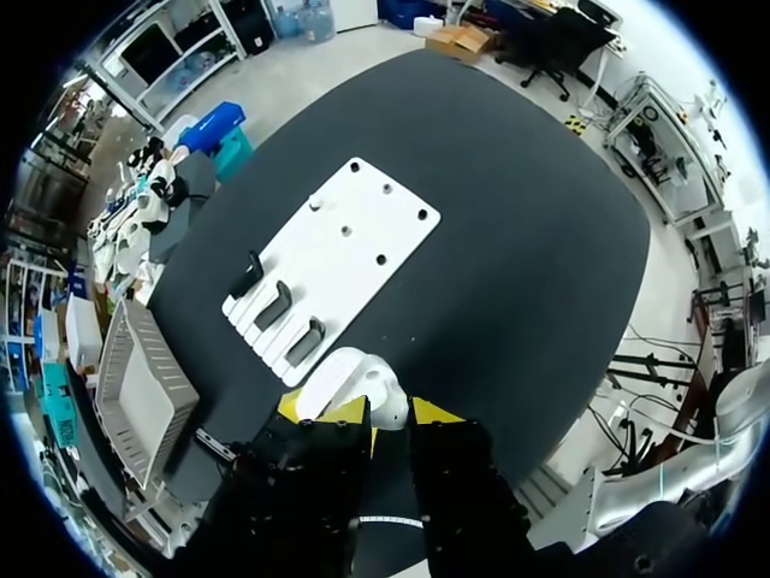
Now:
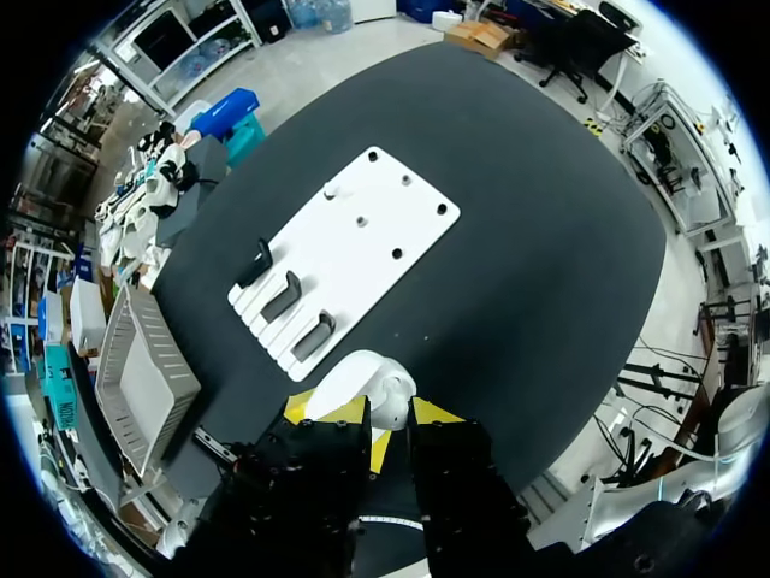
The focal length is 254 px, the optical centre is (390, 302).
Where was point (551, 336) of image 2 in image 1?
[537, 331]
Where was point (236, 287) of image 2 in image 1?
[229, 298]
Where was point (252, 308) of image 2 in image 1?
[245, 318]
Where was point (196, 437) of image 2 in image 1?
[198, 438]
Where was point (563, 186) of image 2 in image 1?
[542, 184]
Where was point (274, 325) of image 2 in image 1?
[268, 334]
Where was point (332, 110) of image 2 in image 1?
[315, 123]
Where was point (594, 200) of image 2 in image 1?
[574, 196]
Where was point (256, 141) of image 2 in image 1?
[244, 154]
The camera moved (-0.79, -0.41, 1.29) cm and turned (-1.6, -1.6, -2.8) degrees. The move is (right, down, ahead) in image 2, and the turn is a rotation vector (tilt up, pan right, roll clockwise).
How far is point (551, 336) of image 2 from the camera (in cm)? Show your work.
Match in image 1: (537, 331)
Lens distortion: too large to triangulate
Depth by eye: about 28.7 cm
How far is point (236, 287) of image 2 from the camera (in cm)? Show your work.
Match in image 1: (229, 298)
Lens distortion: too large to triangulate
Depth by eye: about 30.5 cm
